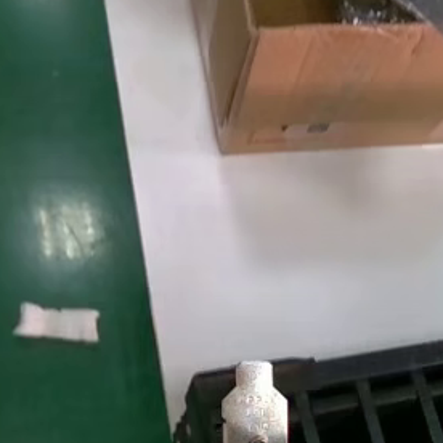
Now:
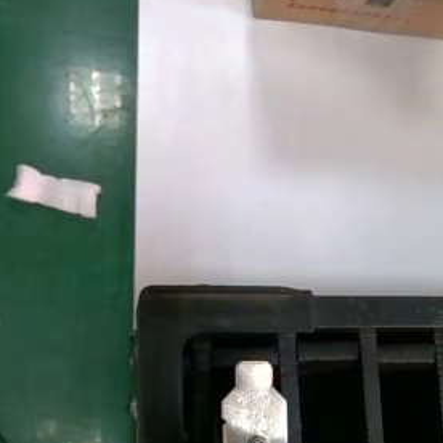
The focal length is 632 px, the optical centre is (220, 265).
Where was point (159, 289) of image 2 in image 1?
[202, 375]
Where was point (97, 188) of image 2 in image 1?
[95, 313]
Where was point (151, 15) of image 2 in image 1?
[140, 166]
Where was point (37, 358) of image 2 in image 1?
out of view
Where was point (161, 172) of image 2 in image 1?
[170, 289]
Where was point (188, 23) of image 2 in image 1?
[171, 168]
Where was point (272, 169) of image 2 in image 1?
[259, 271]
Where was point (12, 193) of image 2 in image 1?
[18, 330]
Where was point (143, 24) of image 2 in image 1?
[135, 175]
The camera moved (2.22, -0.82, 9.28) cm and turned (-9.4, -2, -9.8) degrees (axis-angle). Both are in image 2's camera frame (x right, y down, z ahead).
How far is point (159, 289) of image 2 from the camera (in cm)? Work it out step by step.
Same point in image 1: (202, 375)
Lens distortion: small
With the camera's turn undone = (202, 375) rotated by (9.4, 2, 9.8) degrees = (215, 268)
Parallax in x = 215 - 159 = 56 px
Pixels from centre = 215 - 220 = -5 px
Depth = (focal length * move right - pixels from centre * move ahead) / parallax = (632 * 2.22 - (-5) * 9.28) / 56 = (1403.04 - (-46.4)) / 56 = 1449.44 / 56 = 25.9 cm
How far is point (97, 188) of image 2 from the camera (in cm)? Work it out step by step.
Same point in image 1: (95, 313)
Lens distortion: small
With the camera's turn undone = (95, 313) rotated by (9.4, 2, 9.8) degrees = (120, 190)
Parallax in x = 120 - 97 = 23 px
Pixels from centre = 120 - 220 = -100 px
Depth = (focal length * move right - pixels from centre * move ahead) / parallax = (632 * 2.22 - (-100) * 9.28) / 23 = (1403.04 - (-928)) / 23 = 2331.04 / 23 = 101.3 cm
